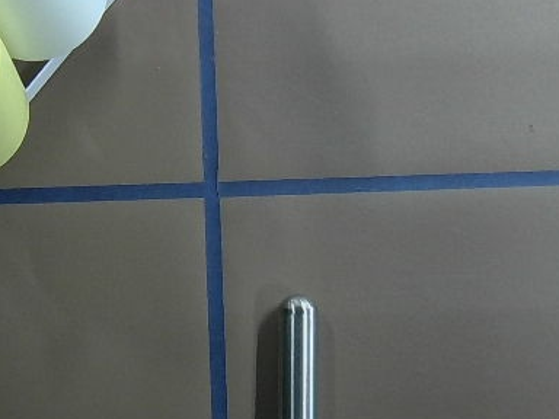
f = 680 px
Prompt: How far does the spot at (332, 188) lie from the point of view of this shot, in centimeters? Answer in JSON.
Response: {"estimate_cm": 43.0}

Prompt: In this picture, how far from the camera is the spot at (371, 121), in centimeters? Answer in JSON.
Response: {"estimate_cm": 43.6}

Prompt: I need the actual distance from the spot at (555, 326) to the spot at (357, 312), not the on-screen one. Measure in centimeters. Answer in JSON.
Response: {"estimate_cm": 12.4}

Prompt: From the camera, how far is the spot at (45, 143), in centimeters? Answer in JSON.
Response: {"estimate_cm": 41.4}

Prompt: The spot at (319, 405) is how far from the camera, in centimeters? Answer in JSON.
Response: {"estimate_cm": 41.1}

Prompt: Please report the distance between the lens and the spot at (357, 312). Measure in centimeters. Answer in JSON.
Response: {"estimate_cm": 42.0}

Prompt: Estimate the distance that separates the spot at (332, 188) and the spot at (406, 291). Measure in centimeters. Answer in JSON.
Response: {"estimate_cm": 7.9}

